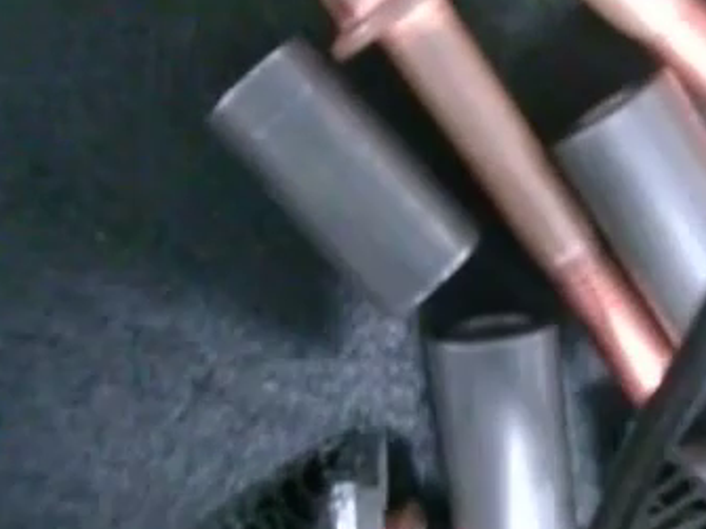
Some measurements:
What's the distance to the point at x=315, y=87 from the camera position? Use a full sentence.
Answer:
The point at x=315, y=87 appears at a camera distance of 118 millimeters.
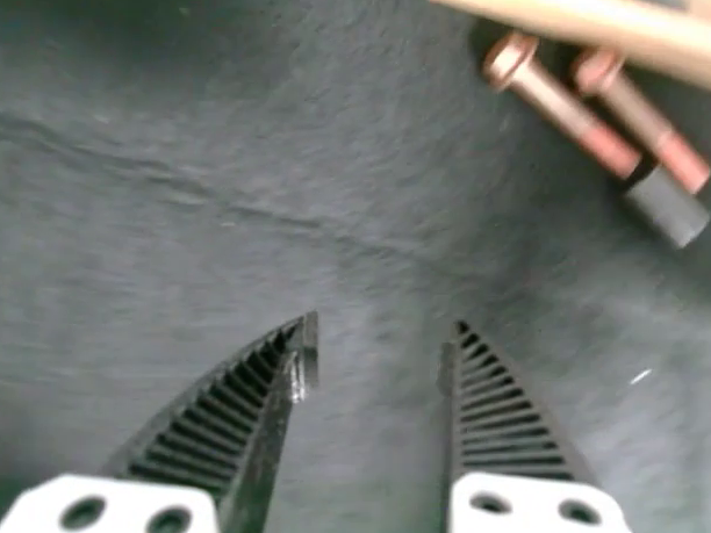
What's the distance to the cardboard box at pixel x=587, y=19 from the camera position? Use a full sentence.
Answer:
The cardboard box at pixel x=587, y=19 appears at a camera distance of 166 millimeters.
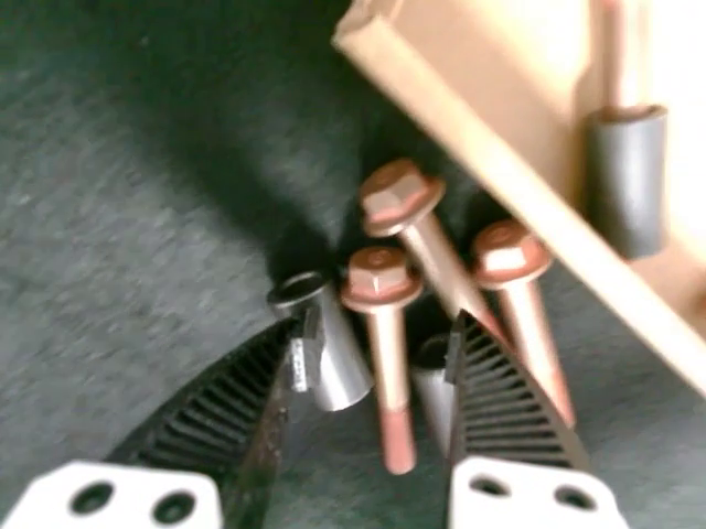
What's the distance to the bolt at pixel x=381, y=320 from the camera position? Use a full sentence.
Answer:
The bolt at pixel x=381, y=320 appears at a camera distance of 111 millimeters.
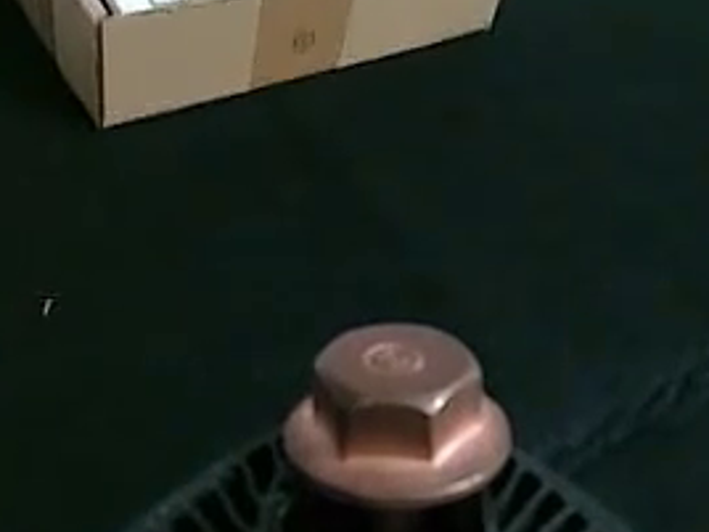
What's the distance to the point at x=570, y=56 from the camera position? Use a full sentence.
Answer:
The point at x=570, y=56 appears at a camera distance of 503 millimeters.
